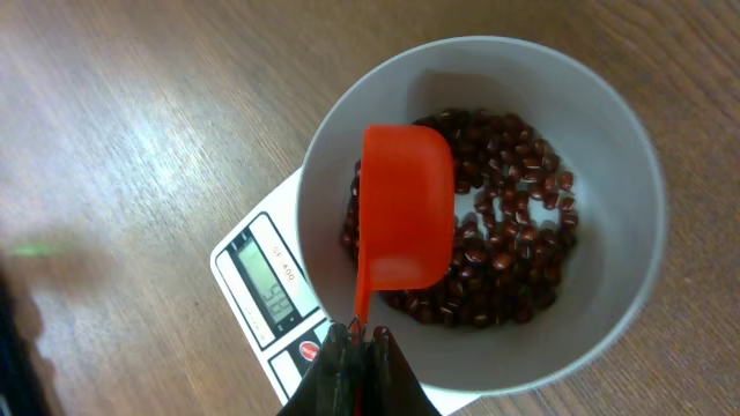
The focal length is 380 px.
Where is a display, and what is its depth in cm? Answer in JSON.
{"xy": [252, 260], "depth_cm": 23.2}
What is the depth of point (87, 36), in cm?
33.3
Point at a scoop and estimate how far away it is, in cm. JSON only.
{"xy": [407, 177], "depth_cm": 10.7}
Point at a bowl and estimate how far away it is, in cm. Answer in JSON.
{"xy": [500, 74], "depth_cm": 13.9}
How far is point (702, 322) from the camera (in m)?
0.17
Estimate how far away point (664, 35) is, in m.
0.18
